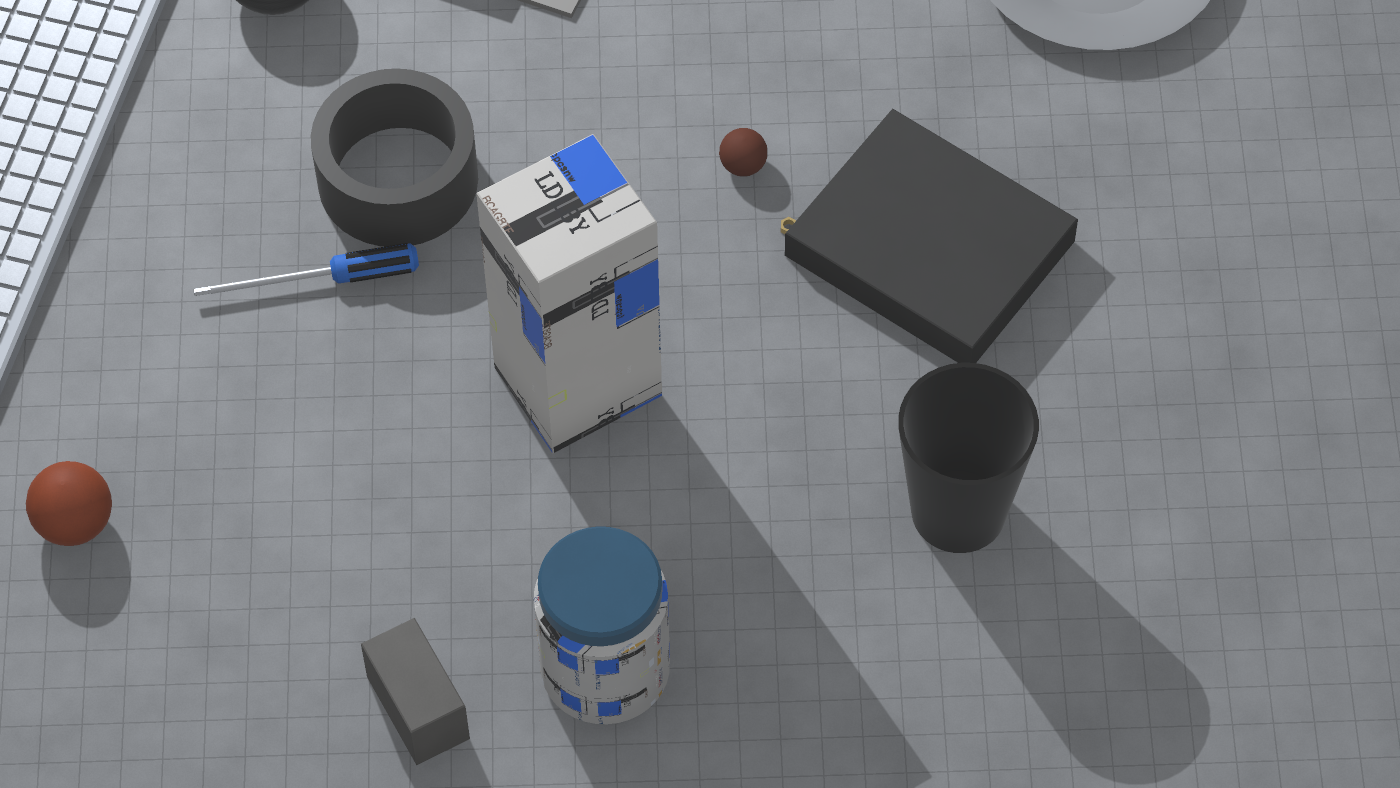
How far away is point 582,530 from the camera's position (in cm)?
205.8

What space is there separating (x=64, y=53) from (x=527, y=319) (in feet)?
1.34

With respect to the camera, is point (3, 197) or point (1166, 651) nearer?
point (1166, 651)

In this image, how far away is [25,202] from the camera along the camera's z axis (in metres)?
2.28

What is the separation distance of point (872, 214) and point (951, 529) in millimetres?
222

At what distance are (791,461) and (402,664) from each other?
27.0 cm

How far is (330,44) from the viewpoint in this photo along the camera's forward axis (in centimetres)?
235.7

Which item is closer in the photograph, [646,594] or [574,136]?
[646,594]

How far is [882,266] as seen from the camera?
7.354 feet

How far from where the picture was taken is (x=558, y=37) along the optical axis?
2358mm

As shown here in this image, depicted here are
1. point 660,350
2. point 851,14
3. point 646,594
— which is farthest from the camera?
point 851,14

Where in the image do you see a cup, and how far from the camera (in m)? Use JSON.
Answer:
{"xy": [965, 444], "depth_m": 2.176}

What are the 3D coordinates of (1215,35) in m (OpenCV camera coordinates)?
(0.322, -0.224, 2.356)

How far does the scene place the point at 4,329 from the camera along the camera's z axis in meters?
2.24

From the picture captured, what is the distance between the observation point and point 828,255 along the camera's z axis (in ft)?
7.37

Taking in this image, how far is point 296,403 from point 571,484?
0.565 feet

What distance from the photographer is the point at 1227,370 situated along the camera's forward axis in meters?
2.23

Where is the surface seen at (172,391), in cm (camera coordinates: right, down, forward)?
(-31.2, -0.1, 223.2)
